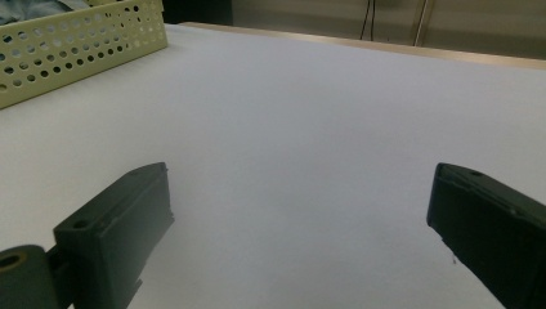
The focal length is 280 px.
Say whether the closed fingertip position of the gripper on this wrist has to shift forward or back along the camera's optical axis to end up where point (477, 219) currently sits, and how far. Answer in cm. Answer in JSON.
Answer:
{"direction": "back", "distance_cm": 3.9}

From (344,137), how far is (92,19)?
364 mm

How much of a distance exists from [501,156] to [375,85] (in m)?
0.14

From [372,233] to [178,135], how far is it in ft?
0.62

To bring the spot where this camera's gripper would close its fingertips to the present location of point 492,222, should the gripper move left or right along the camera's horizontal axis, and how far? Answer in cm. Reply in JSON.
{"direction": "right", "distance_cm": 4.6}

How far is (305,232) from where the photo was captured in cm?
17.4

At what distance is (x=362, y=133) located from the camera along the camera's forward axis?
250 mm

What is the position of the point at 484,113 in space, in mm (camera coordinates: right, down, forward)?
(200, -38, 262)

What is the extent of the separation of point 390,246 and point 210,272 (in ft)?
0.34

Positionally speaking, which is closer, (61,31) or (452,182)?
(452,182)

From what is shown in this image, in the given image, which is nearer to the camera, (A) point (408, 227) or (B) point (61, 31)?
(A) point (408, 227)

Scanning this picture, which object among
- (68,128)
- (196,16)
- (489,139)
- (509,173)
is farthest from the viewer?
(196,16)

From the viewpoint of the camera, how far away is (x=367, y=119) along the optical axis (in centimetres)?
26.6

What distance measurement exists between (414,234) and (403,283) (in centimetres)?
3.4

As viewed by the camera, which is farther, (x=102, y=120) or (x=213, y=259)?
(x=102, y=120)

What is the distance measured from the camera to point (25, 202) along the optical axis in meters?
0.21

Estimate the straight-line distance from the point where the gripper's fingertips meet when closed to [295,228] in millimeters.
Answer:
76

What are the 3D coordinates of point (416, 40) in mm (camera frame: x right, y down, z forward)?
(685, -540, 1322)

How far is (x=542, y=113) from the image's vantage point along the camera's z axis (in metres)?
0.26

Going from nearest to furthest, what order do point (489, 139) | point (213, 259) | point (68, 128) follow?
point (213, 259) → point (489, 139) → point (68, 128)

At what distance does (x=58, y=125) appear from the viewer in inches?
11.54

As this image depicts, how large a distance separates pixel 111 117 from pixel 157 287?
21.5 centimetres

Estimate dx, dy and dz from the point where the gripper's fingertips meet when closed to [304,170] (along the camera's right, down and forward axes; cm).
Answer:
(1.6, 0.6, 10.5)

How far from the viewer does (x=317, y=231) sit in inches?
6.85

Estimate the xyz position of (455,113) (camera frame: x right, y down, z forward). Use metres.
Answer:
(0.174, -0.038, 0.265)

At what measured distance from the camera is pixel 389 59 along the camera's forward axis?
372 mm

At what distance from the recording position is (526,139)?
22.9 centimetres
